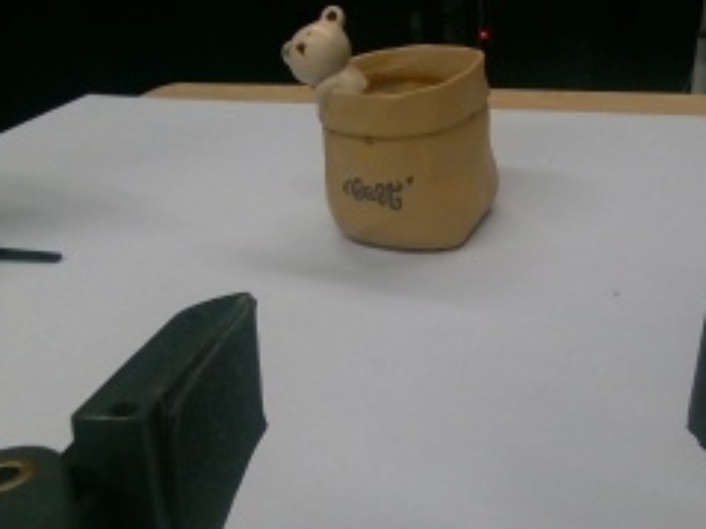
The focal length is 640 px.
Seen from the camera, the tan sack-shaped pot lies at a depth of 10.6 inches.
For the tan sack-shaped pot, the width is 3.0 inches.
